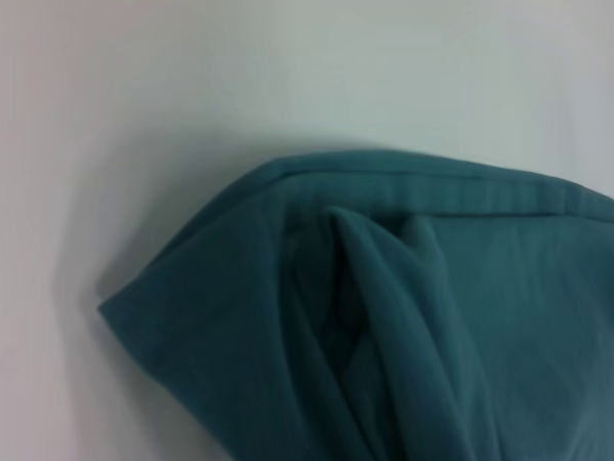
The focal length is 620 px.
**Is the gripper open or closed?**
Can't tell, no gripper is visible.

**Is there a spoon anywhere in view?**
No, there isn't.

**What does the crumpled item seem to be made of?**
It seems to be made of soft, smooth fabric.

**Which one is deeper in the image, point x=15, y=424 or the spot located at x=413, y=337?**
The spot located at x=413, y=337

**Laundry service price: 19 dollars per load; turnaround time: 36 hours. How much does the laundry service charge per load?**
The laundry service charges 19 dollars per load.

